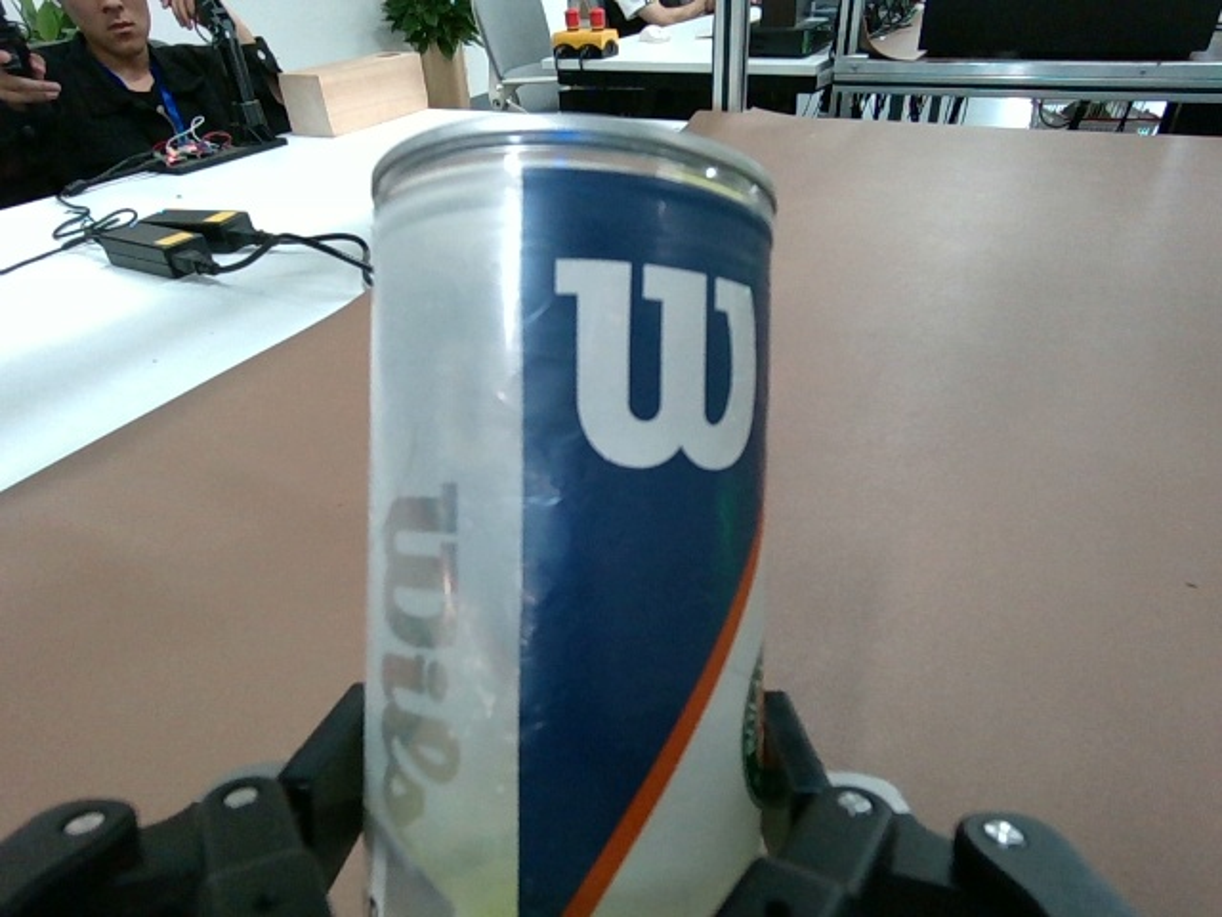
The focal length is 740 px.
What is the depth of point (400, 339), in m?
0.113
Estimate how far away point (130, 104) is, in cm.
126.9
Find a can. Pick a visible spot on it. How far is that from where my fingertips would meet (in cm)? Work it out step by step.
Where the fingertips would meet: pixel (570, 746), depth ≈ 16.4 cm
Can: pixel (569, 402), depth ≈ 10.4 cm
Forward = object depth − fingertip depth = 10.4 − 16.4 = -6.0 cm
Right of the fingertips ≈ 0.4 cm
Down from the fingertips ≈ -7.1 cm
Total distance = √(forward² + right² + down²) = √((-6.0)² + 0.4² + (-7.1)²) = 9.3 cm
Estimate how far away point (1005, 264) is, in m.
0.598
